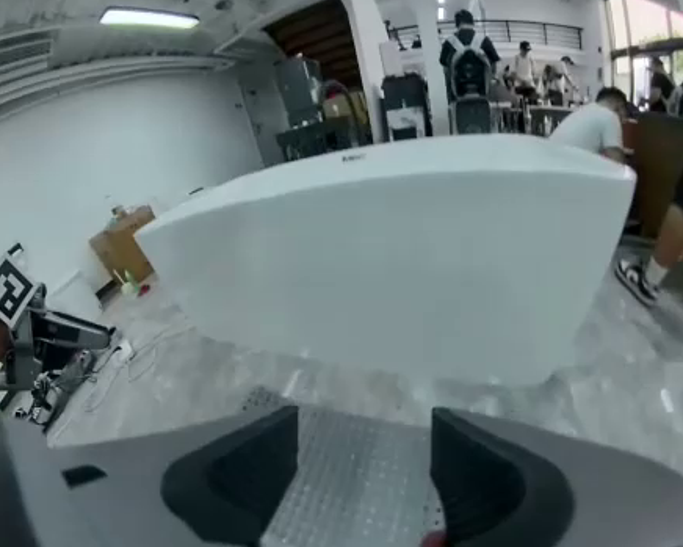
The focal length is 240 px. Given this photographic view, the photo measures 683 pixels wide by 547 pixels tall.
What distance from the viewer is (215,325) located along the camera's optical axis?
909 mm

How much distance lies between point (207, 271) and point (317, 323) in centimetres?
39.5

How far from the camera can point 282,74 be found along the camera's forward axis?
286.2 centimetres

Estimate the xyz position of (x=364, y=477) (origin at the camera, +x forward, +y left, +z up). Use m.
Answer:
(0.430, -0.043, -0.463)

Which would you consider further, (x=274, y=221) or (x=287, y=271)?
(x=287, y=271)

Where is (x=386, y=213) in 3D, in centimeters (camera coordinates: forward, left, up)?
(41.8, -8.0, 10.8)

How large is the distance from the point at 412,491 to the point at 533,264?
52.6 cm

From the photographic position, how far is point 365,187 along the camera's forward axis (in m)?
0.407

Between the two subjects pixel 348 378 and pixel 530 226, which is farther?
pixel 348 378

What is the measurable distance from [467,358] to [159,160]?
4043mm

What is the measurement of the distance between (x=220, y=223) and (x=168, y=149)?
3541 mm

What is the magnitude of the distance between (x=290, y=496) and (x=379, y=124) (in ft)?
12.268

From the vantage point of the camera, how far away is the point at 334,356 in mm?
715

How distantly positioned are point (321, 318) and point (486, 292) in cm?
41.4

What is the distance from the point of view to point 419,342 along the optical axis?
55.3cm

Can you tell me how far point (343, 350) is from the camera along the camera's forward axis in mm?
680

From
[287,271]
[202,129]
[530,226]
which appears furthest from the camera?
[202,129]

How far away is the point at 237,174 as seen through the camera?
155.85 inches

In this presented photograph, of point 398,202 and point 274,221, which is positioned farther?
point 274,221

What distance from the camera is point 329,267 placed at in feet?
1.738

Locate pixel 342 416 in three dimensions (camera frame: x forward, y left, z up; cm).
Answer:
(58.2, 0.3, -38.8)

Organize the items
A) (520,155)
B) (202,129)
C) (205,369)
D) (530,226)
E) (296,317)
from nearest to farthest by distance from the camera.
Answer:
(530,226), (520,155), (296,317), (205,369), (202,129)

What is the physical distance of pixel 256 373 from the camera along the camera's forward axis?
78.7 centimetres
